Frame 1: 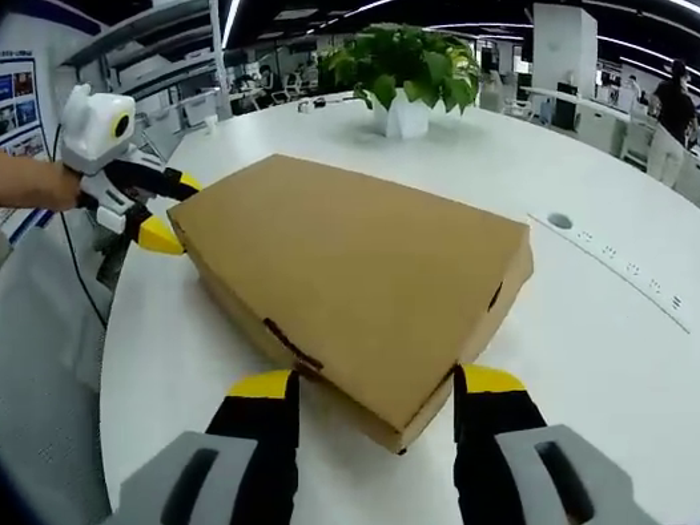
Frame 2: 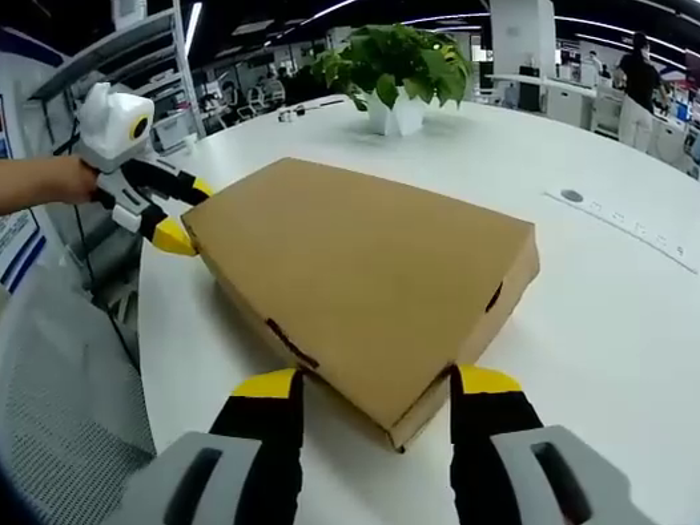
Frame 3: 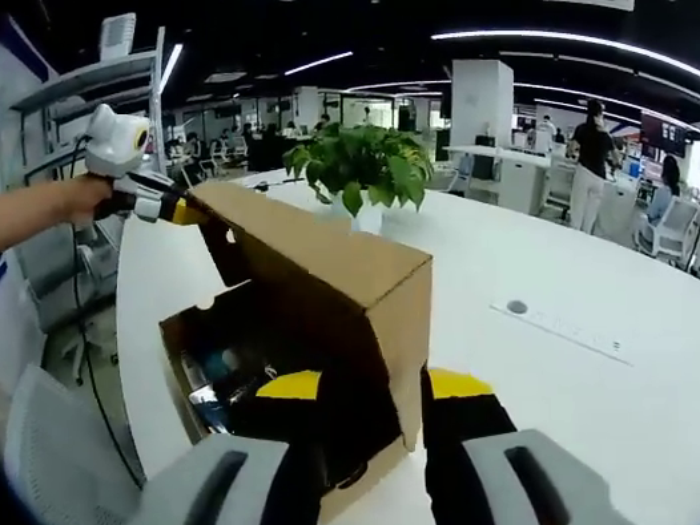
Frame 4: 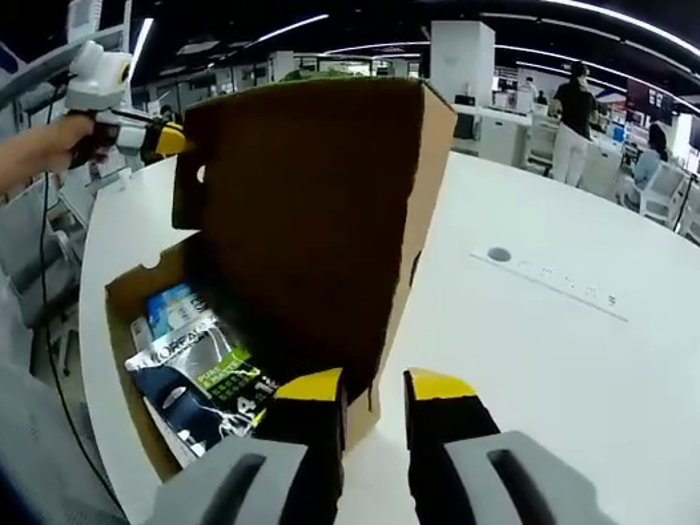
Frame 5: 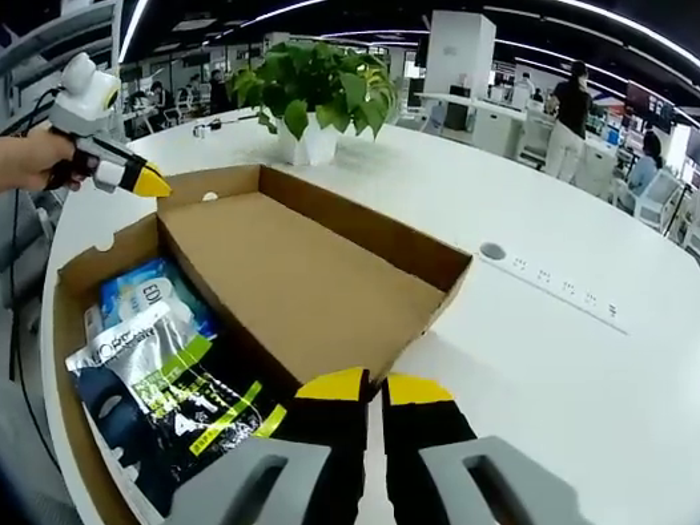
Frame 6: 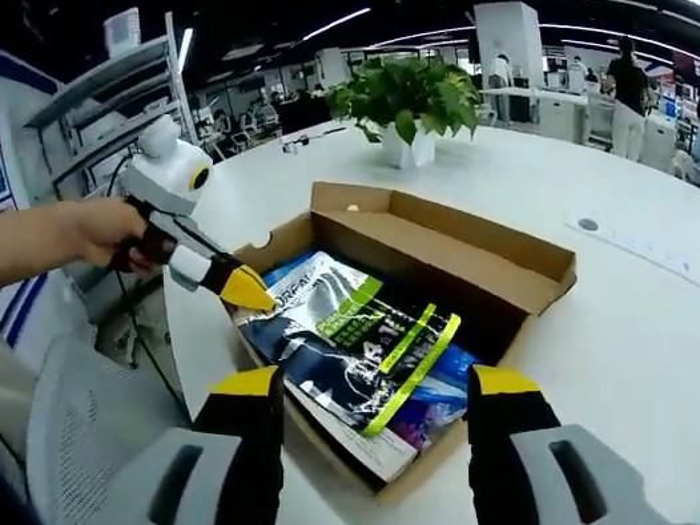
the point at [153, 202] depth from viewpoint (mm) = 192
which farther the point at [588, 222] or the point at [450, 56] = point at [450, 56]
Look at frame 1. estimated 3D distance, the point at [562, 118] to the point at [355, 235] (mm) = 4839
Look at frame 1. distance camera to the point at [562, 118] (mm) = 2992
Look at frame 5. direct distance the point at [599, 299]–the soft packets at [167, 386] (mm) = 502
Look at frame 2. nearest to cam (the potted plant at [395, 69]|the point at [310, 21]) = potted plant at [395, 69]
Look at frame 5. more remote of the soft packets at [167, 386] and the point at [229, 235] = point at [229, 235]
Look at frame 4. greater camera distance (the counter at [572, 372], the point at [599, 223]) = point at [599, 223]
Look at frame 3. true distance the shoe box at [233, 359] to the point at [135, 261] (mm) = 617
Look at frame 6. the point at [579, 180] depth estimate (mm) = 463
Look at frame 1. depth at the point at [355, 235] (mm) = 169
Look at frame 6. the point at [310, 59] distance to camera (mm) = 5196
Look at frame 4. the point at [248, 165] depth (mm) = 231
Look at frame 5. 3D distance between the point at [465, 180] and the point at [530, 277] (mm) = 332
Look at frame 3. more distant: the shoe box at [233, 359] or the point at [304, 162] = point at [304, 162]
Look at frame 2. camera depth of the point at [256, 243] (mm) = 189
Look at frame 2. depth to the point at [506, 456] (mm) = 47
